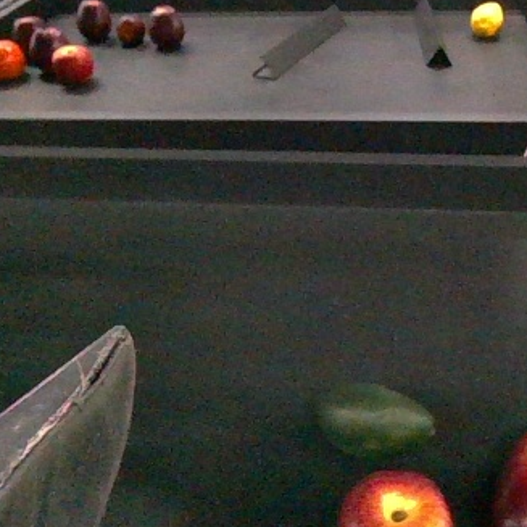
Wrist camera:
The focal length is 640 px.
Which way, left or right, should you tell someone standing in front of the camera and facing it to turn so the green fruit at <376, 421> is straight ahead? Answer in JSON.
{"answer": "left"}
Is the strip of image to the left of the green fruit at <376, 421> wider than the strip to its right? Answer in JSON.
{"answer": "yes"}
